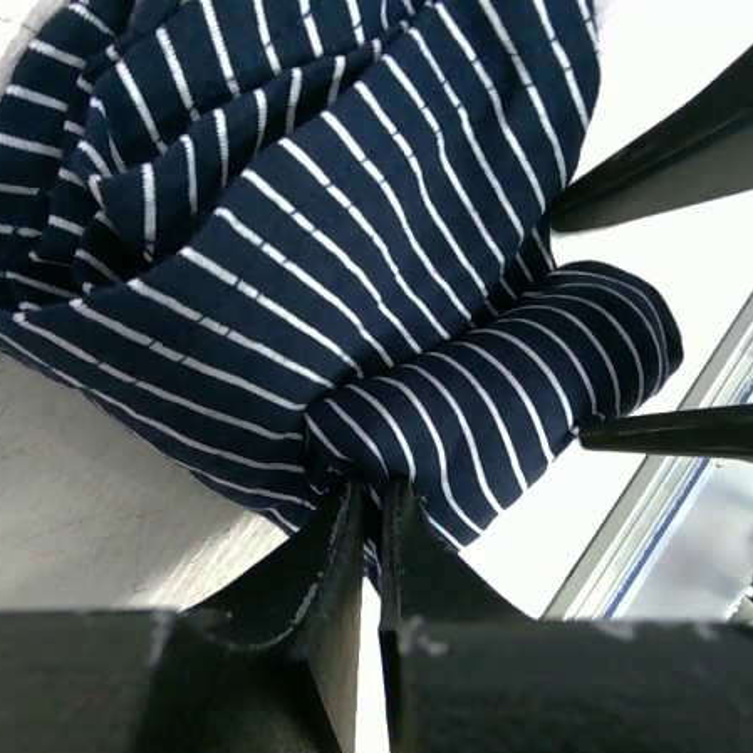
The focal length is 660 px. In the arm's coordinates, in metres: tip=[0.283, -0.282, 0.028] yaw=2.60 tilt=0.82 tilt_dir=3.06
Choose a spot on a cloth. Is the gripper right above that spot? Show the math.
Cloth: pixel (254, 222)
Going straight down, the gripper lands at: (378, 485)
Gap right in the picture ~ -0.024 m
Gap up in the picture ~ 0.065 m
Picture right, in the arm's axes = (cos(yaw), sin(yaw)) = (cos(2.60), sin(2.60)) = (-0.857, 0.516)
Picture up, in the arm's axes = (-sin(yaw), cos(yaw)) = (-0.516, -0.857)
Move = gap right * picture right + gap up * picture up = -0.024 * (-0.857, 0.516) + 0.065 * (-0.516, -0.857) = (-0.013, -0.068) m
Goal = tip + move = (0.283, -0.282) + (-0.013, -0.068) = (0.270, -0.350) m
Distance to move = sqrt((-0.013)**2 + (-0.068)**2) = 0.069 m
Lined up (within 0.02 m)? 0.069 >= 0.02, so no
